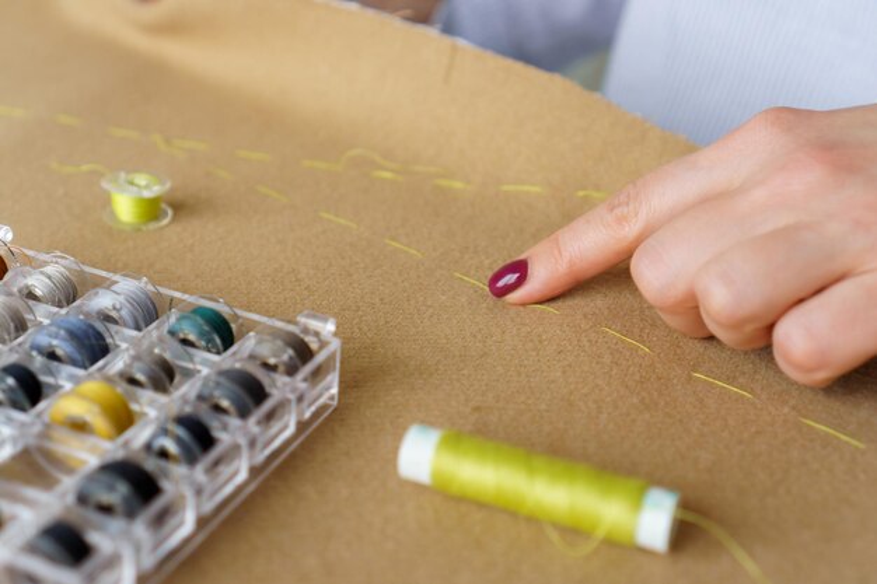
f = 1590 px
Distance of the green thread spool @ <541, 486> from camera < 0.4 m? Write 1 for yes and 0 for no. 1
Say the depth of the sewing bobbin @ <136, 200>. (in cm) 43.6 cm.
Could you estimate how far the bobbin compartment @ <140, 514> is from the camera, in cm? 31.4 cm.
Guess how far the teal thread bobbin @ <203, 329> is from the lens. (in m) 0.363 m.
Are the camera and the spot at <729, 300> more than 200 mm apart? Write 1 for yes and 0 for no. 1
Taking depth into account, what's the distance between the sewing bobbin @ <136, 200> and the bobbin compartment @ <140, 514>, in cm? 14.2 cm.
